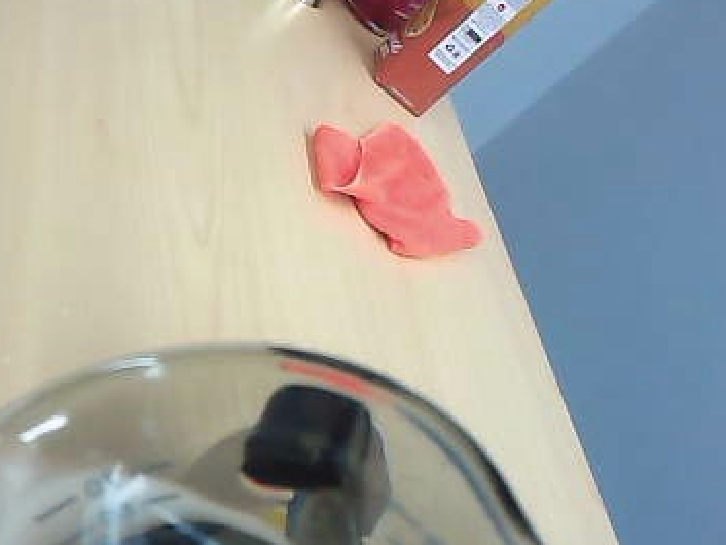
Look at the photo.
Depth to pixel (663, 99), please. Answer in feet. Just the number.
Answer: 7.4
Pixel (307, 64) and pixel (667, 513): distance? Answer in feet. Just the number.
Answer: 4.2
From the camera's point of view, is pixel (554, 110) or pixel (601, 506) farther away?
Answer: pixel (554, 110)
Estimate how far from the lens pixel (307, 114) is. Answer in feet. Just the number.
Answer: 2.5
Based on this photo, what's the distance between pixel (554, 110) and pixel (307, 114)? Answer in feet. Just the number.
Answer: 6.2
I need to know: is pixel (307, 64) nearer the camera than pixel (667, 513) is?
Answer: yes
